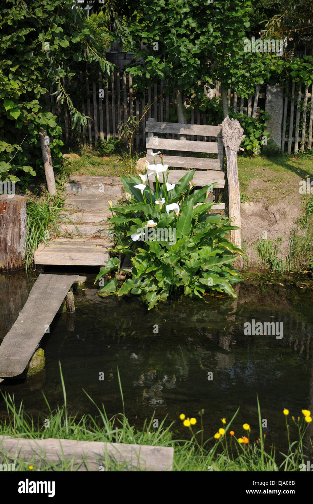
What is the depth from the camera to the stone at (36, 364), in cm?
480.9
